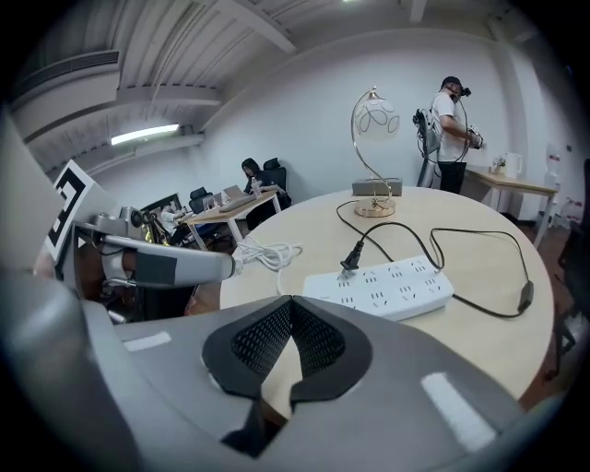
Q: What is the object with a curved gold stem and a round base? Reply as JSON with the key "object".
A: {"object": "table lamp"}
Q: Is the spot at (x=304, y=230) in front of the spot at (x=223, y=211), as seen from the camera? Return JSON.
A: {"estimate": true}
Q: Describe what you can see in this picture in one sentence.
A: My gripper is in front of a round pale table holding a white power strip, a black plug with its cord and a gold-stemmed lamp, in an office-like room with people in the background.
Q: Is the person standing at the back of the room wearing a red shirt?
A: No, that person's shirt is white.
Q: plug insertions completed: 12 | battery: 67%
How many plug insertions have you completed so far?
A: I have completed 12 plug insertions so far.
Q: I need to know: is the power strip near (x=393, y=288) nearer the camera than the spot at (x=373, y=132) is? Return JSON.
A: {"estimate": true}
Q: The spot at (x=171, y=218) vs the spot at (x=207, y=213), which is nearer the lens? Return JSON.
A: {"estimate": "spot at (x=207, y=213)"}
